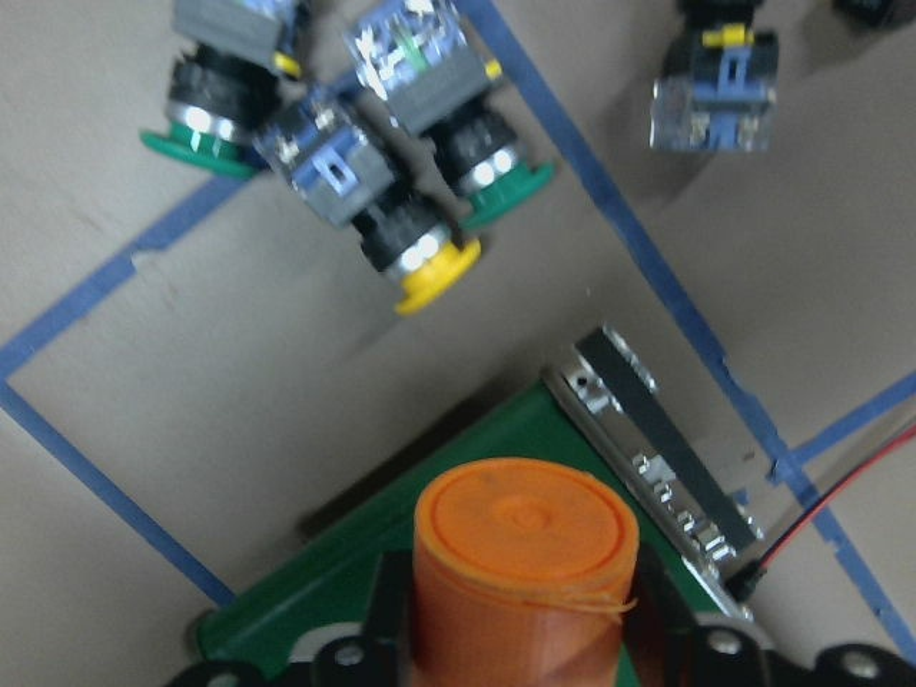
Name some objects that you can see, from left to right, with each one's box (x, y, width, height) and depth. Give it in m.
1. green push button switch: [140, 123, 118, 56], 0.211 m
2. green push button switch: [461, 163, 94, 67], 0.218 m

